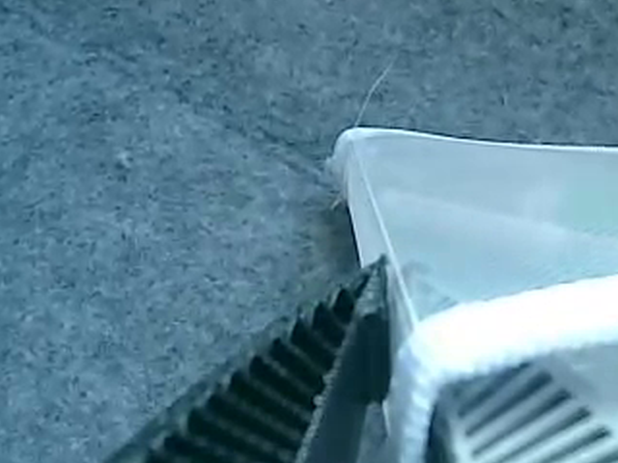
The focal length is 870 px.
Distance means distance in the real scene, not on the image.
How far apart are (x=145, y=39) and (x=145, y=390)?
0.129 m

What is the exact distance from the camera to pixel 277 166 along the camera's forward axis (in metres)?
0.315

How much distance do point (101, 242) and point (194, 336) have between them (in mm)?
46

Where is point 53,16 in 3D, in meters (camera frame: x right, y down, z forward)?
(-0.095, -0.081, 0.336)

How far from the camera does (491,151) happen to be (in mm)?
309

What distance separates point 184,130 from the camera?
32.1 cm

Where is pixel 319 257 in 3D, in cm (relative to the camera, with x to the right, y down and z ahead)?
(0.4, 0.9, 30.5)

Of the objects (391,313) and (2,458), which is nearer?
(391,313)

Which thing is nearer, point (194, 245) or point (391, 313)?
point (391, 313)

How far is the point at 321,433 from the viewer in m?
0.105

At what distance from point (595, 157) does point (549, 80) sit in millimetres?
36

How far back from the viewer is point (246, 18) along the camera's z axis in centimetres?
33.4

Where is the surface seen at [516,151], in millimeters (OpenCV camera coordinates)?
(75, -29, 310)

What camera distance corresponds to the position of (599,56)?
32.5 centimetres

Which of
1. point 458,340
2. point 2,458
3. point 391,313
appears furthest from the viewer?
point 2,458

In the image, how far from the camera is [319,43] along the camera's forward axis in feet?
1.081

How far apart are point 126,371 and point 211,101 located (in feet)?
0.325

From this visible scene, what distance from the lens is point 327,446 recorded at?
0.355ft

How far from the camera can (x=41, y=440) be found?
29.1 centimetres

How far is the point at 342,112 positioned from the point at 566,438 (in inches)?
9.23

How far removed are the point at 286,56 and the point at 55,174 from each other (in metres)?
0.092

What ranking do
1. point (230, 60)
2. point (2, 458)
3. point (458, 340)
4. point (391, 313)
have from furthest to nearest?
point (230, 60) → point (2, 458) → point (391, 313) → point (458, 340)
